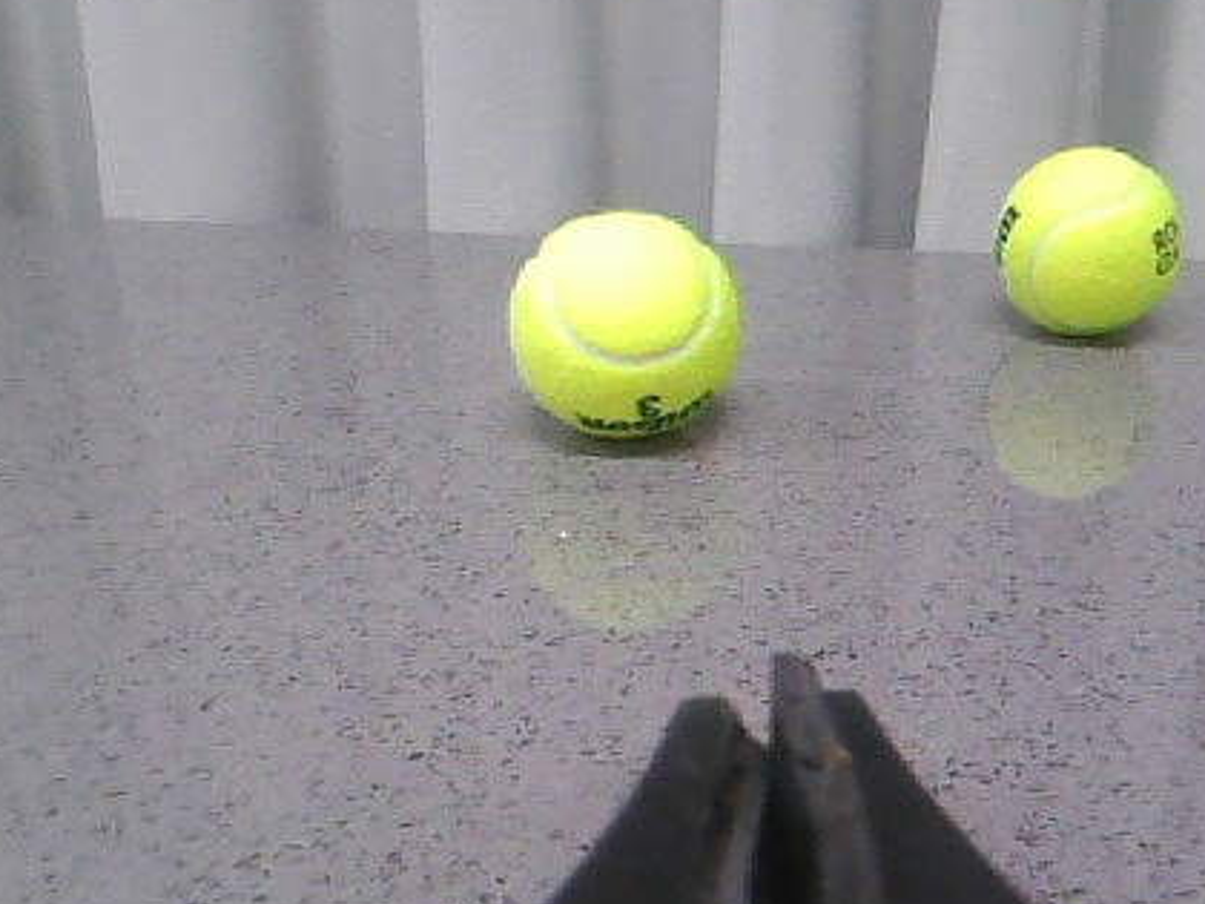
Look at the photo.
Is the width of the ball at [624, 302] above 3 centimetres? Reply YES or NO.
YES

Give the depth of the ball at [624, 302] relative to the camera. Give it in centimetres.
39.0 centimetres

